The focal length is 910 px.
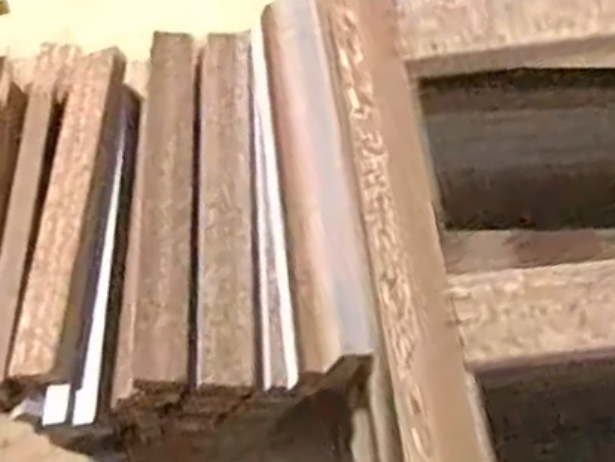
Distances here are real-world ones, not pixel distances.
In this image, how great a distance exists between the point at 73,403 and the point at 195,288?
127mm

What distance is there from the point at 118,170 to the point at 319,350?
249 mm

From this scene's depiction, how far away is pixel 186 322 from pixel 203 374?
1.60 inches

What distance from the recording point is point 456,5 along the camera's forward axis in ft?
1.483

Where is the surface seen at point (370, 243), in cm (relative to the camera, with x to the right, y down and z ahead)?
(2.8, 0.6, 41.4)

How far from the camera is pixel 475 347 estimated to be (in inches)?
15.73

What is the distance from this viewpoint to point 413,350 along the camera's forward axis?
1.304 feet

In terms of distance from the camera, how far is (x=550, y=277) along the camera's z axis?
41.0 cm

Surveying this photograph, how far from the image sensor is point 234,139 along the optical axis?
71.4cm

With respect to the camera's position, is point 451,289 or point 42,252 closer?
point 451,289

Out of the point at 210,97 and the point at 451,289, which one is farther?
the point at 210,97

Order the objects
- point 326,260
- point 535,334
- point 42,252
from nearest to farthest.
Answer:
point 535,334
point 326,260
point 42,252

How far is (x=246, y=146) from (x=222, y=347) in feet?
0.529

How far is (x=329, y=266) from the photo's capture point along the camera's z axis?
0.633 m

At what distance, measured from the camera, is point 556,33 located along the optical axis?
17.69 inches

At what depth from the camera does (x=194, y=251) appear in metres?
0.680

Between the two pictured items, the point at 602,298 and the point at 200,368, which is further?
the point at 200,368

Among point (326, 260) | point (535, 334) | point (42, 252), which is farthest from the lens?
point (42, 252)

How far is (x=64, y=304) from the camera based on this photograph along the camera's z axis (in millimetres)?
702

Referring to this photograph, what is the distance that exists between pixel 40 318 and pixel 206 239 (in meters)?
0.147

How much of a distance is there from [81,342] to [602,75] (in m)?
0.408

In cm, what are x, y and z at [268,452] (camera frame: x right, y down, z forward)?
(-3.3, 18.3, 76.1)

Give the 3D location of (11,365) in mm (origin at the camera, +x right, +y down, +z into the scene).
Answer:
(-227, 104, 684)
